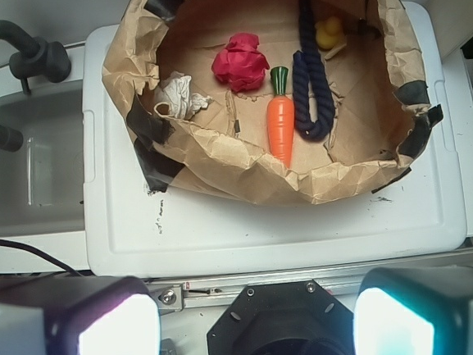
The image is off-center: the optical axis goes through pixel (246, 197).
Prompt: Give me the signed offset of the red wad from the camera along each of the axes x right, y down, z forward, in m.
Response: (-0.006, -0.132, 0.258)

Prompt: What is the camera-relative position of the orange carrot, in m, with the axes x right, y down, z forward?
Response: (0.034, -0.070, 0.275)

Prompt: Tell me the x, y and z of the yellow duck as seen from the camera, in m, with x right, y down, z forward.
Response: (0.089, -0.178, 0.285)

